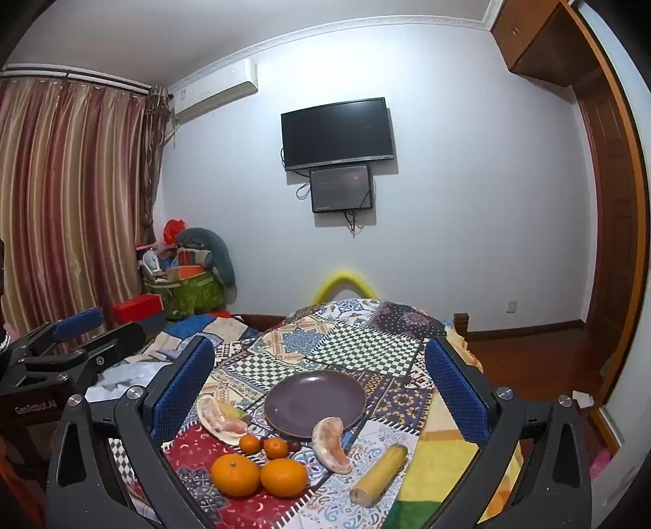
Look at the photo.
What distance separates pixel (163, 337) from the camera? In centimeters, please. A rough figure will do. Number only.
103

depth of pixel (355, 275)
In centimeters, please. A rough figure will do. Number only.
170

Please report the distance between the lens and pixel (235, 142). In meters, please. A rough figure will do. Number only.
1.74

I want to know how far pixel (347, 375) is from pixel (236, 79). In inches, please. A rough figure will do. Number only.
82

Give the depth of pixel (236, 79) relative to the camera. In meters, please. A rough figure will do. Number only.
1.48

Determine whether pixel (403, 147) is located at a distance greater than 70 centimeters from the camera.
yes

